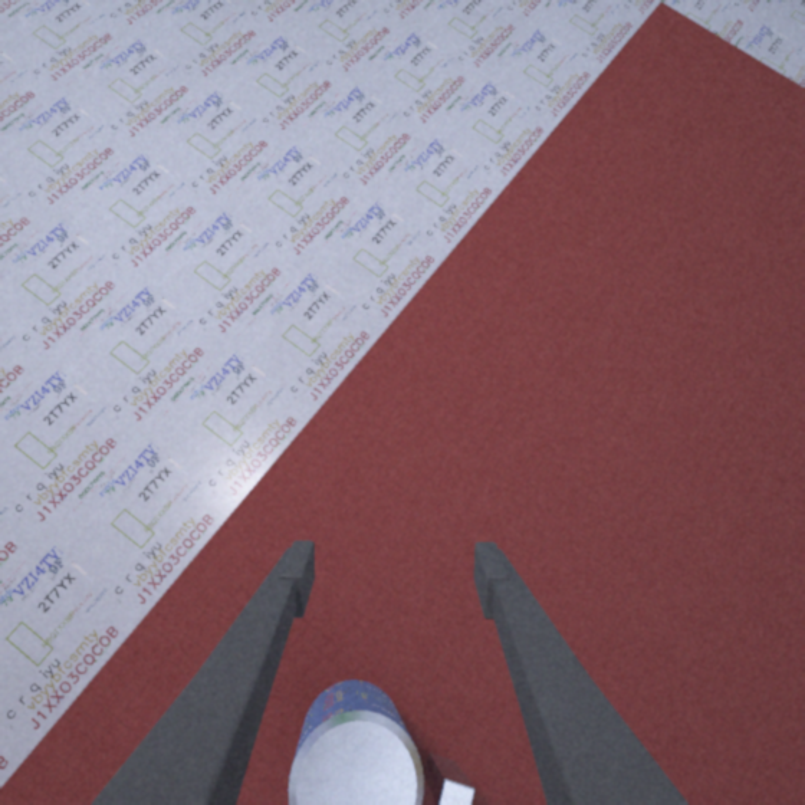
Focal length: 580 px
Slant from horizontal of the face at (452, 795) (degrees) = 0
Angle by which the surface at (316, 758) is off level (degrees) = 0
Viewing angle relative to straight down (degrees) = 19
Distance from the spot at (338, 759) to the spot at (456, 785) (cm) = 10
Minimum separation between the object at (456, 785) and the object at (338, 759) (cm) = 2
